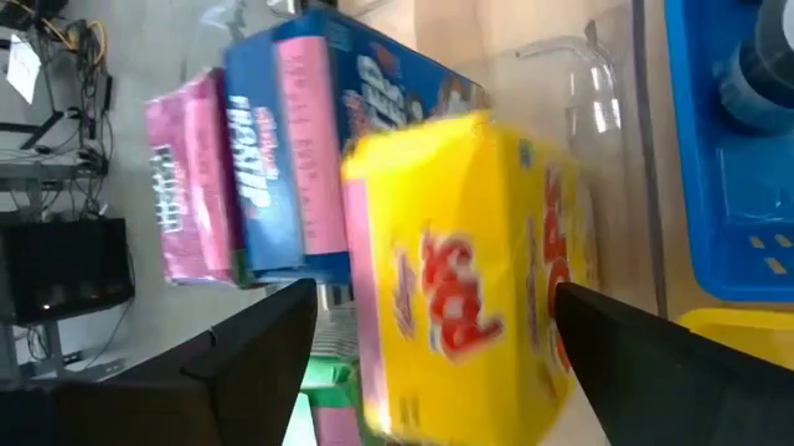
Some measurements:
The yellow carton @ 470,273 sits 0.04 metres from the gripper's fingertips.
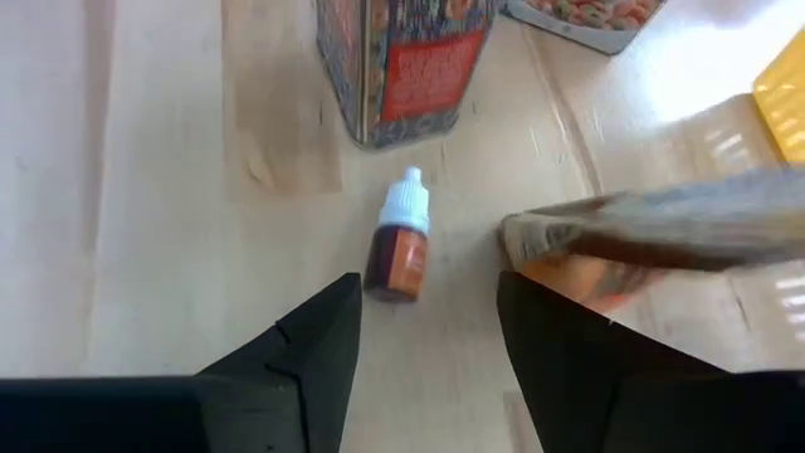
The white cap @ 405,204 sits 0.04 metres from the gripper's fingertips.
